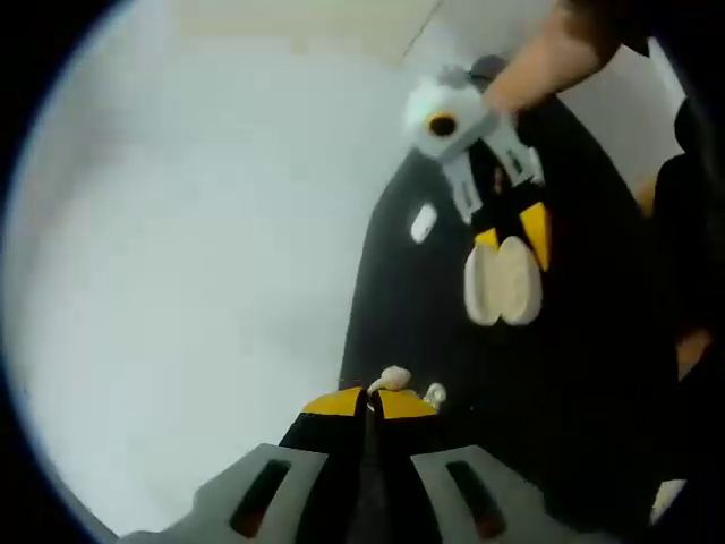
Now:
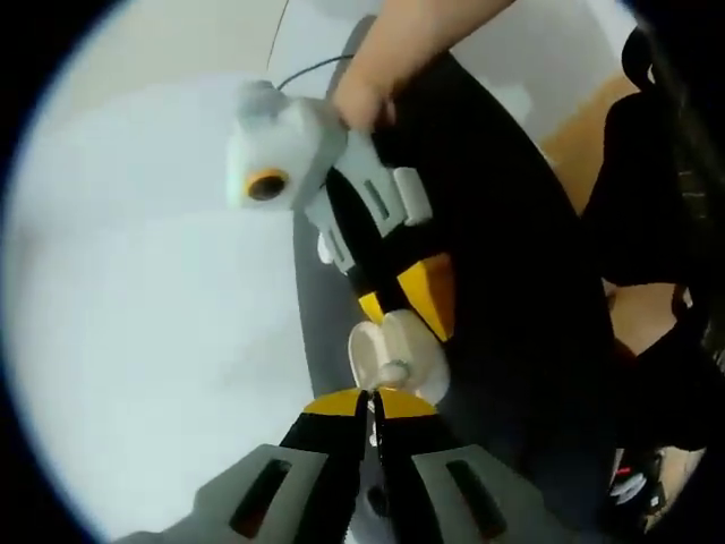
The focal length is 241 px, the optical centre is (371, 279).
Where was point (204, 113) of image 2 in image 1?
[323, 91]
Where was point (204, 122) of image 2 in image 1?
[320, 100]
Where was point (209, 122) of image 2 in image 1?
[325, 101]
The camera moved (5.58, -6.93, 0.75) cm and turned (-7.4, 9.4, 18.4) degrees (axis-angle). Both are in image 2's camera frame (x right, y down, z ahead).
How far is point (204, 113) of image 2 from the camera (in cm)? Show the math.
Match in image 1: (323, 91)
Lens distortion: too large to triangulate
Depth ≈ 37.9 cm
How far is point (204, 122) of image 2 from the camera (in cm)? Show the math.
Match in image 1: (320, 100)
Lens distortion: too large to triangulate
Depth ≈ 40.4 cm
